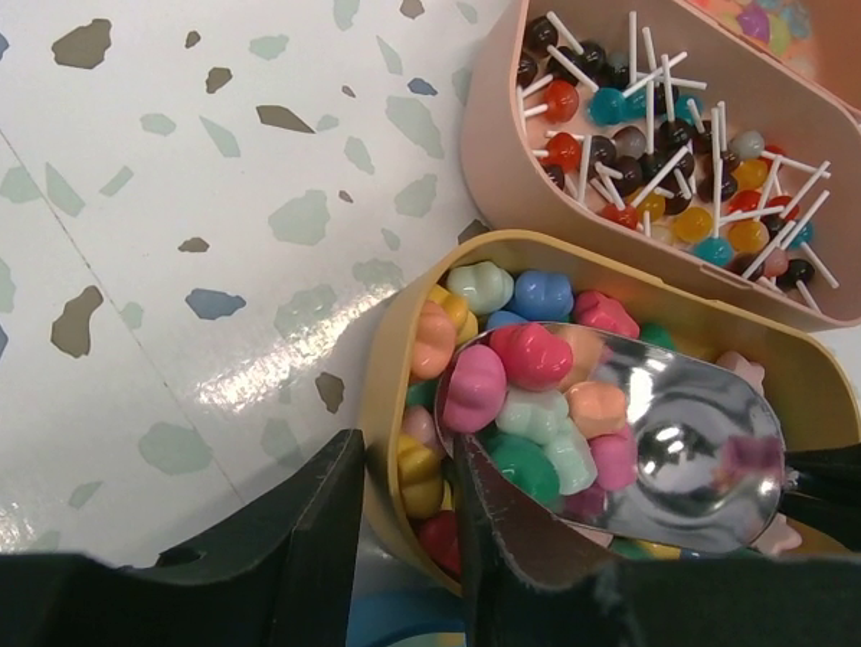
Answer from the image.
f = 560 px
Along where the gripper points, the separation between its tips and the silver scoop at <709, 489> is 7 mm.
